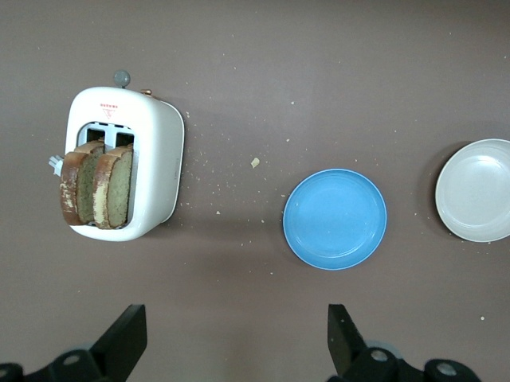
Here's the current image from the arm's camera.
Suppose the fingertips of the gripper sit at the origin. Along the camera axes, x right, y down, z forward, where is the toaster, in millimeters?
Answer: -181, -171, 262
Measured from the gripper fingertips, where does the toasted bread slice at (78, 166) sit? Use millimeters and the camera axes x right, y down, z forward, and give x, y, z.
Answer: -208, -96, 209
